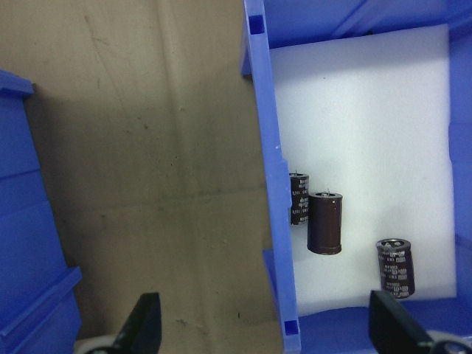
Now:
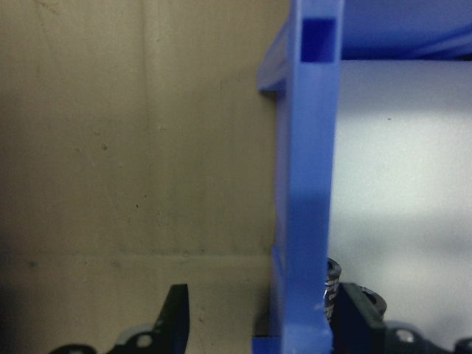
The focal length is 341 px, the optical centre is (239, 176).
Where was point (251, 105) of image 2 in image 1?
[237, 85]
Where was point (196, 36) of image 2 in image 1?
[196, 47]
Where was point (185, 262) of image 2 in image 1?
[208, 200]
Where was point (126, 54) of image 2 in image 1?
[153, 65]
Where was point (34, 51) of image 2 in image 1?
[94, 71]
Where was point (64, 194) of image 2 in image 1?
[121, 162]
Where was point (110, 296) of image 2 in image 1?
[159, 233]
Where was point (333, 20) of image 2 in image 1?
[263, 12]
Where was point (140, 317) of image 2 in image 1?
[181, 245]
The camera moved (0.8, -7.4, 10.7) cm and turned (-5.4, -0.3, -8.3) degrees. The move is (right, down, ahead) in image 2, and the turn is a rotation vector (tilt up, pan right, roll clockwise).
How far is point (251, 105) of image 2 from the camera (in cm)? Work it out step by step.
In image 1: (237, 85)
Lens distortion: small
With the camera's turn undone = (237, 85) rotated by (5.4, 0.3, 8.3) degrees = (255, 51)
Disparity in y = 51 - 105 = -54 px
Pixels from centre = 51 - 176 = -125 px
Depth = (focal length × move down - pixels from centre × move ahead) / disparity = (341 × (-7.4) - (-125) × 10.7) / (-54) = (-2523.4 - (-1337.5)) / (-54) = -1185.9 / (-54) = 22.0 cm
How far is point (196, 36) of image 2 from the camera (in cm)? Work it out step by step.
In image 1: (196, 47)
Lens distortion: small
With the camera's turn undone = (196, 47) rotated by (5.4, 0.3, 8.3) degrees = (218, 4)
Disparity in y = 4 - 36 = -32 px
Pixels from centre = 4 - 176 = -172 px
Depth = (focal length × move down - pixels from centre × move ahead) / disparity = (341 × (-7.4) - (-172) × 10.7) / (-32) = (-2523.4 - (-1840.4)) / (-32) = -683 / (-32) = 21.3 cm
